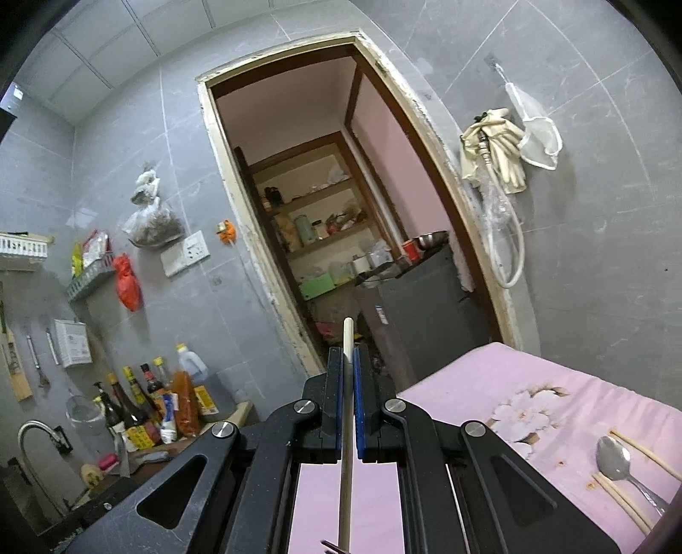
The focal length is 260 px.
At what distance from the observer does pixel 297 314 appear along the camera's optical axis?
2.678ft

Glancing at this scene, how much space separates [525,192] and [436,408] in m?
0.717

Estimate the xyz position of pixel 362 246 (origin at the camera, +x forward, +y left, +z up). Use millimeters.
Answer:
(2164, -164, 346)

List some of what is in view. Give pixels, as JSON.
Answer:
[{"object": "pale chopstick", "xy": [347, 336]}]

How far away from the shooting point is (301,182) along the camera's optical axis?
2100mm

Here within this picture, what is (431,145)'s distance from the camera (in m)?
0.826

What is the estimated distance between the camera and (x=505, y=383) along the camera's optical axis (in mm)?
335

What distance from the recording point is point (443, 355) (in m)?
1.208

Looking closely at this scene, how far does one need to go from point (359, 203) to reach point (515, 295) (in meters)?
1.571

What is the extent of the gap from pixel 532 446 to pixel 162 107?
1.408 m

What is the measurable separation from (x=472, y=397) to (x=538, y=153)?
23.53 inches

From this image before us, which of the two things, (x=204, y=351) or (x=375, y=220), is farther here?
(x=375, y=220)

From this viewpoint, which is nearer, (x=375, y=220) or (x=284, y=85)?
(x=284, y=85)

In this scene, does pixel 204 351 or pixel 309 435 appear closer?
pixel 309 435

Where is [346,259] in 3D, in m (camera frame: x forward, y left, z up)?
(2.160, -0.029, 0.234)

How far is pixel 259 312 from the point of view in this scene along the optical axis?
0.752 m

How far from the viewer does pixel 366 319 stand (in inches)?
62.35

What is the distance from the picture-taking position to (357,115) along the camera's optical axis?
62.69 inches
